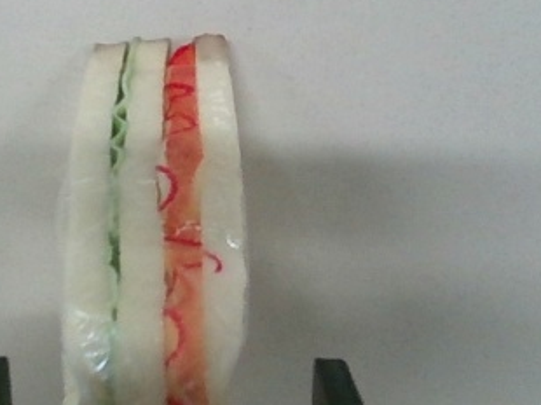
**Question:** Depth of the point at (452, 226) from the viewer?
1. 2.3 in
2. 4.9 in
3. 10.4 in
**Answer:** 3

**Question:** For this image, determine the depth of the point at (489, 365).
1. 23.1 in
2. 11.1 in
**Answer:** 2

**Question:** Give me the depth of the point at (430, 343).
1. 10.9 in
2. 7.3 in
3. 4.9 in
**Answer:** 1

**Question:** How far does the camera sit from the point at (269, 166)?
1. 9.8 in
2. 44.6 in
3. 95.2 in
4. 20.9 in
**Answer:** 1

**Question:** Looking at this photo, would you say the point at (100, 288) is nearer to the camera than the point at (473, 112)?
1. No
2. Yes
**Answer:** 2

